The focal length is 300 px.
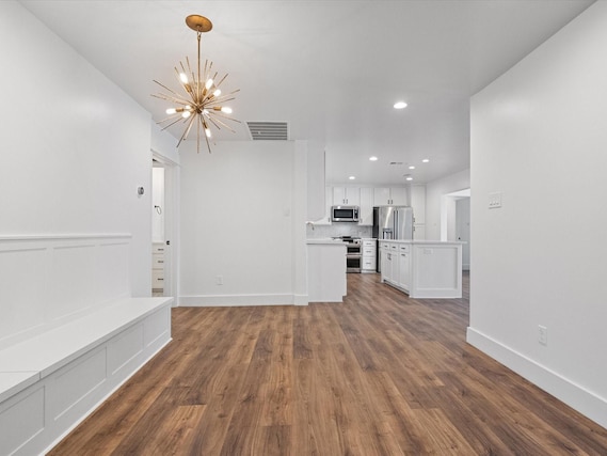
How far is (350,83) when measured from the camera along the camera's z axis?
2710mm

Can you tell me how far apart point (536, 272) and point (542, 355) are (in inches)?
22.2

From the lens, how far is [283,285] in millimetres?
4486

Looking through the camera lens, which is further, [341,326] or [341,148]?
[341,148]

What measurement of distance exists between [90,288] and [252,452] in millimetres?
1830

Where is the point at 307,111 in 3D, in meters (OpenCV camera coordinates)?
(0.05, -1.29, 3.36)

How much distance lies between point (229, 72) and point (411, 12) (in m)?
1.45

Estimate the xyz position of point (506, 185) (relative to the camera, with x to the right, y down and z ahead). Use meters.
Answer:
(1.65, -0.35, 2.44)

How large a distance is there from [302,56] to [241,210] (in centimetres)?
257

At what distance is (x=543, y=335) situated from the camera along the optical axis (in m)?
2.08

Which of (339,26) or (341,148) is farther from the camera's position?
(341,148)

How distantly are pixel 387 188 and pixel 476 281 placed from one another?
5.89 metres

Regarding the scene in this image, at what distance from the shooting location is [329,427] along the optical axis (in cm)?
163

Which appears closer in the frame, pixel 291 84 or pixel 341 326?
pixel 291 84

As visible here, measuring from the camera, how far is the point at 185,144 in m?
4.42

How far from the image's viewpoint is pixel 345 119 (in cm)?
357

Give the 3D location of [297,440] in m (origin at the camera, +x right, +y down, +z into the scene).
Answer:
(-0.03, 1.07, 1.53)

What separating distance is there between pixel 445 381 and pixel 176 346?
7.51 ft

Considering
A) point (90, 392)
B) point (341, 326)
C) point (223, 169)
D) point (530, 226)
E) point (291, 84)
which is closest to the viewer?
point (90, 392)

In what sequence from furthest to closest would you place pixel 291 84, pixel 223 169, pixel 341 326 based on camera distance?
pixel 223 169 > pixel 341 326 > pixel 291 84

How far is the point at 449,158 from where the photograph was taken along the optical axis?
18.0 ft

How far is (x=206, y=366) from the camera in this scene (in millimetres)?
2392

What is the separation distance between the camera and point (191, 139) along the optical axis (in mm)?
4343
